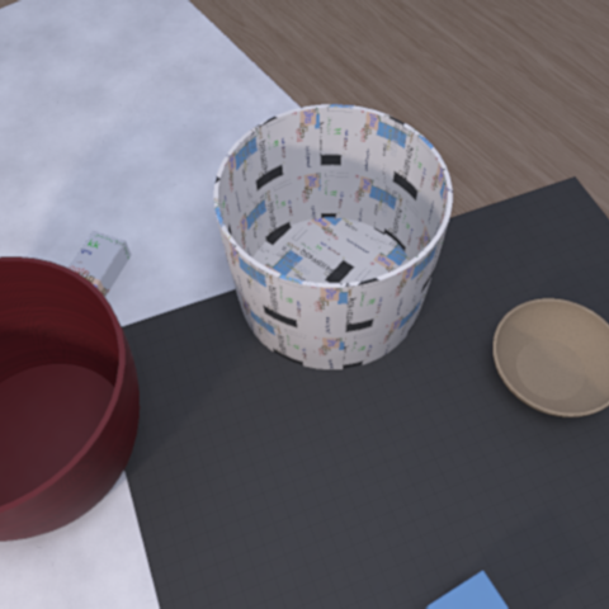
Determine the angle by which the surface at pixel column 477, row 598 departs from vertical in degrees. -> About 90°
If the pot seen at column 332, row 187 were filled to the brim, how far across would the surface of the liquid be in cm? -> About 15 cm
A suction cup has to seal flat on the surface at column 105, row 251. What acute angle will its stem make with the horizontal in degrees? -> About 90°
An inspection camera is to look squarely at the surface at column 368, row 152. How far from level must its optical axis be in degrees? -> About 2°
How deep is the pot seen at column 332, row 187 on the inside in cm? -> About 12 cm
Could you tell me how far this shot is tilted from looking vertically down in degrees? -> About 31°
